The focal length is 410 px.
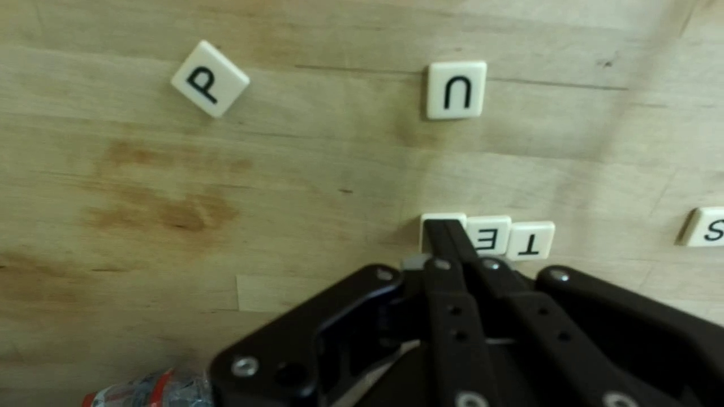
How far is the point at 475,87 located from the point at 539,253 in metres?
0.083

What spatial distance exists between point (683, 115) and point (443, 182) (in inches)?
3.50

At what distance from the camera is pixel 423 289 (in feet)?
0.369

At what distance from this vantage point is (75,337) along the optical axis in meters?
0.209

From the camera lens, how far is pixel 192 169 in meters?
0.158

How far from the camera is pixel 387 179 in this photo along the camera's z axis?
163 millimetres

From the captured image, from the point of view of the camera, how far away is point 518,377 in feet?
0.279

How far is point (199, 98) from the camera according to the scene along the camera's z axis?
5.44 inches

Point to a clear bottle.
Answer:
(161,391)

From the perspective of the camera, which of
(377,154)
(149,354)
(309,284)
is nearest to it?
(377,154)

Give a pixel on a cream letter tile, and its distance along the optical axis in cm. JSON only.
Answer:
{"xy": [443, 216], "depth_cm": 17.3}

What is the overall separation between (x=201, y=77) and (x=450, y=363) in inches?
4.51

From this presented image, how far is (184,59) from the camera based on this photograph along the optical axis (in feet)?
0.445

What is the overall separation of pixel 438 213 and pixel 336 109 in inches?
2.39

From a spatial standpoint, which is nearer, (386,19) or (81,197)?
(386,19)

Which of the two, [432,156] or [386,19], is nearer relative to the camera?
[386,19]

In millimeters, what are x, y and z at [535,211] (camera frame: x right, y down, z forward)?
(71, 2, 172)

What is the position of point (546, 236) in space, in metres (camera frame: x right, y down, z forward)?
(0.077, 0.013, 0.176)

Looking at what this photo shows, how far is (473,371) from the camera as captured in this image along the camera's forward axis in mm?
75
